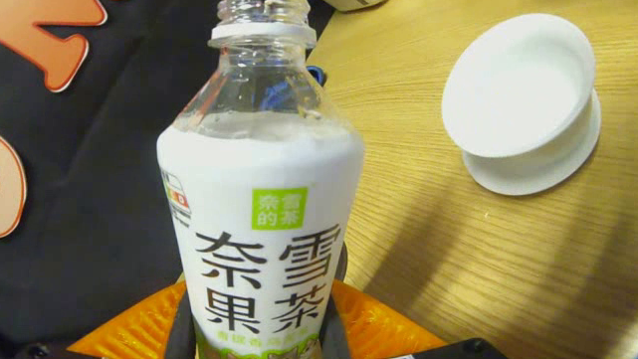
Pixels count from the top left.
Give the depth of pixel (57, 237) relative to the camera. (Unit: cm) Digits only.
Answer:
42.4
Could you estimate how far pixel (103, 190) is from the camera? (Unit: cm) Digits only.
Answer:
45.2
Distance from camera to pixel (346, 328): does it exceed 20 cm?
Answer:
No
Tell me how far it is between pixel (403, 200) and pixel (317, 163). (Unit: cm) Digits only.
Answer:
16.3
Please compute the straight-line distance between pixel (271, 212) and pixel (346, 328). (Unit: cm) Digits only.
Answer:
6.8
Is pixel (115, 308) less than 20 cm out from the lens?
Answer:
No
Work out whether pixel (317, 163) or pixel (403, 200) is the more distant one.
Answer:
pixel (403, 200)
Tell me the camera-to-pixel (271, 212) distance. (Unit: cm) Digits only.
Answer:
7.6
